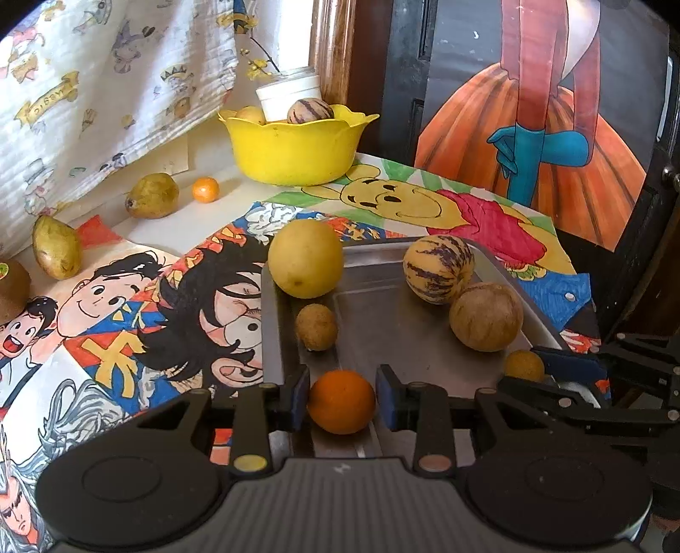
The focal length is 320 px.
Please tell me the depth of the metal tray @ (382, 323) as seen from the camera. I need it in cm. Depth: 22.0 centimetres.
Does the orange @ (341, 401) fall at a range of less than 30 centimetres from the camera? Yes.
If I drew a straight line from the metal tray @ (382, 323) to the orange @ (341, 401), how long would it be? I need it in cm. Straight line: 9.2 centimetres.
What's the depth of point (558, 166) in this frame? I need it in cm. The camera is 56.3 centimetres from point (558, 166).
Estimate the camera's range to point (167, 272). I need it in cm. Approximately 24.3 centimetres.
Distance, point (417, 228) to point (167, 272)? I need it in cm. Somewhere around 25.6 centimetres.
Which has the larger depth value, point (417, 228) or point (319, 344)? It's point (417, 228).
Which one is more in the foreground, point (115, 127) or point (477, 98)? I'd say point (115, 127).
